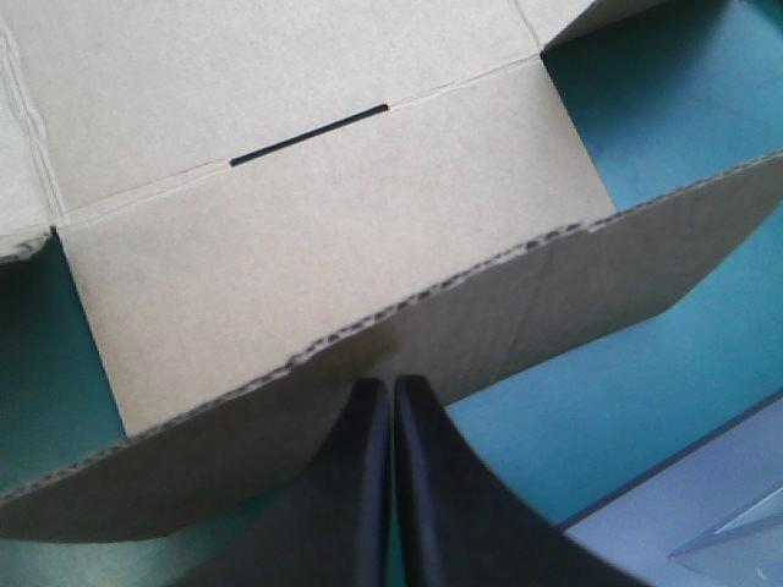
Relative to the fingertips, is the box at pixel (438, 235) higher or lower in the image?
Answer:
higher
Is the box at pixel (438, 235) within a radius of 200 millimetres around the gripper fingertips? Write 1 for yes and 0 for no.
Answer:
1
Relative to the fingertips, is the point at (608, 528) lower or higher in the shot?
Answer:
lower
